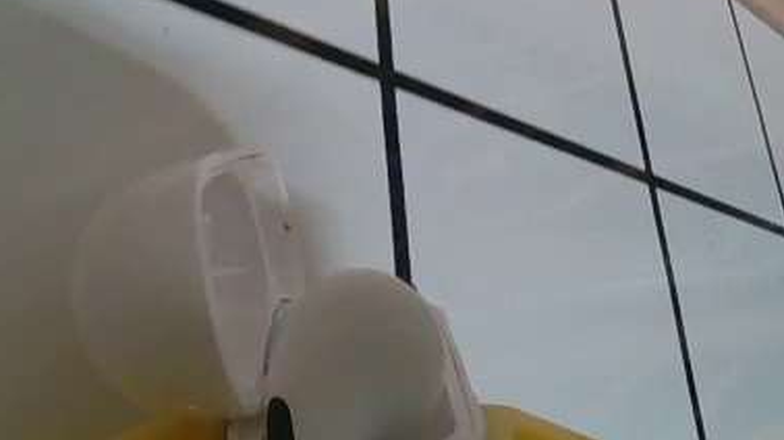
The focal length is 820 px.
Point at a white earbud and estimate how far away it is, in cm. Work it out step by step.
Pixel: (357, 362)
Endpoints: (270, 363), (444, 363)
Span in the image = 444 - 270 = 174 px
Actual span ≈ 1.4 cm
Distance from the camera = focal length × actual span / span in the image = 820 × 1.4 / 174 = 6.6 cm
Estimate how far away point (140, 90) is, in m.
0.11
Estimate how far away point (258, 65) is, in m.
0.13
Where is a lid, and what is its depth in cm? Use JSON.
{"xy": [185, 258], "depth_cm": 6.9}
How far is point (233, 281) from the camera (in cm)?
7.7
